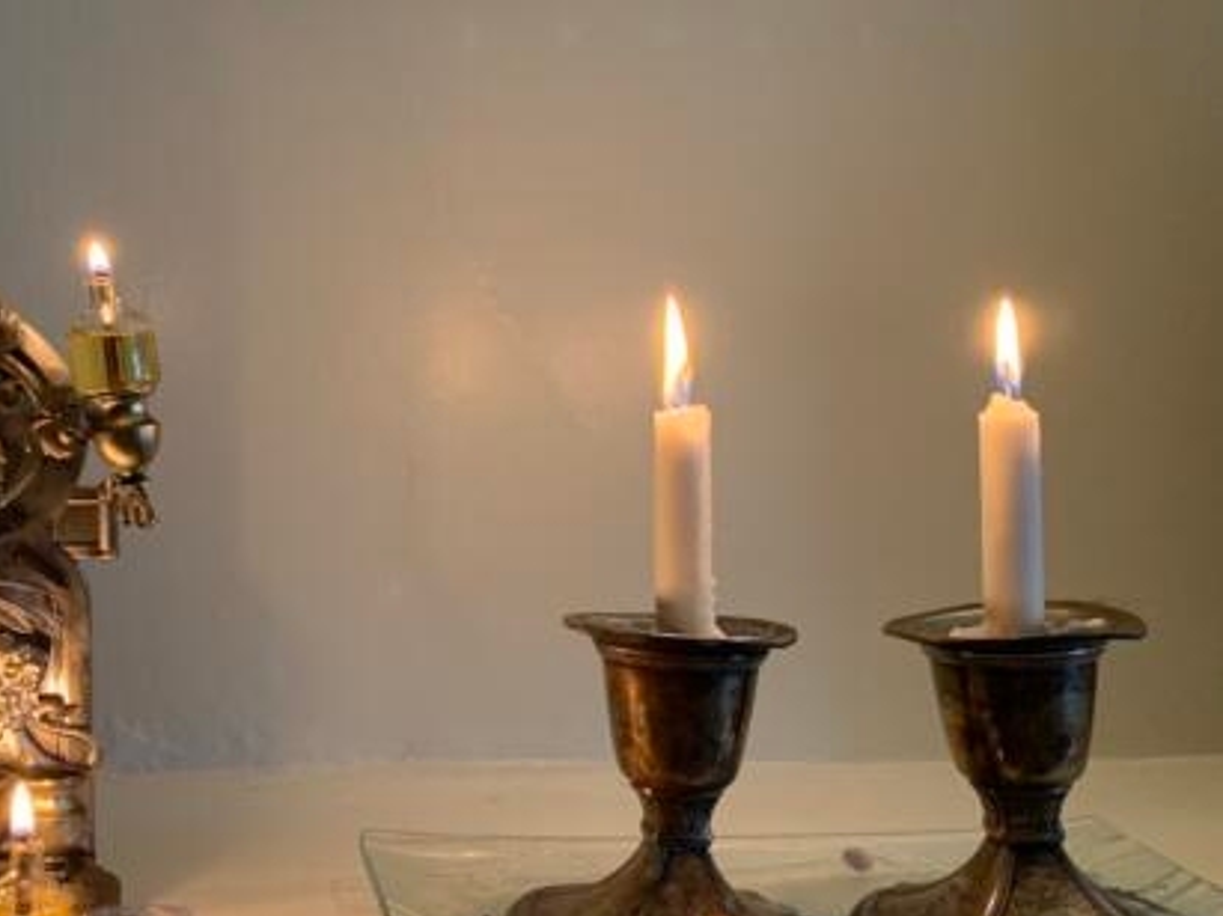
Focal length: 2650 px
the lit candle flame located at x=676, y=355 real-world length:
2.8cm
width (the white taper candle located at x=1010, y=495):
1.5cm
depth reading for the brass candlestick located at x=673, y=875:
67.0cm
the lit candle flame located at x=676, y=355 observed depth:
67.6cm
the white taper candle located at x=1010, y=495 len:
8.4cm
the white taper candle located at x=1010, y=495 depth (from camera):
66.6cm
